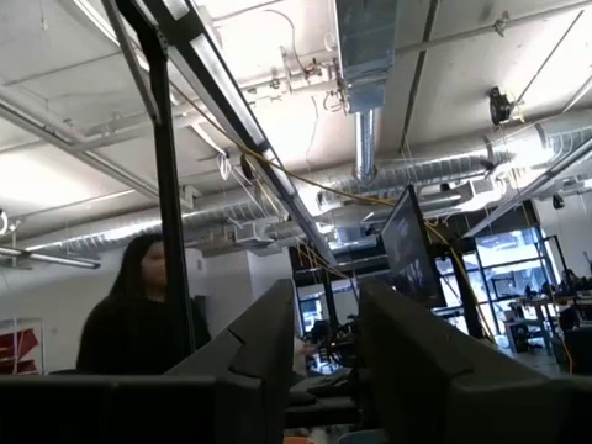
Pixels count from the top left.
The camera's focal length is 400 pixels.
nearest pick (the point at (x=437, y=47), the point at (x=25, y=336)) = point at (x=437, y=47)
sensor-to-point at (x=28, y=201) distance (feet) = 13.4
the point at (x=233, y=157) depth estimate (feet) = 12.7
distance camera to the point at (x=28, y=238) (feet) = 15.3
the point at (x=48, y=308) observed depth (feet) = 16.8
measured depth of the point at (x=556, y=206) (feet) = 16.9
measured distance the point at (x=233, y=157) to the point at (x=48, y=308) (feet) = 11.1
